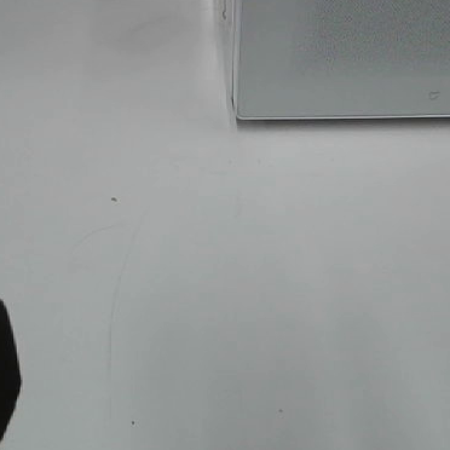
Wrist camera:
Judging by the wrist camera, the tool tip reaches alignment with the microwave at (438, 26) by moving up.
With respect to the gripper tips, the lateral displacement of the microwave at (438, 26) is 15.3 cm to the right.
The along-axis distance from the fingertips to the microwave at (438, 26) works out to 39.5 cm.
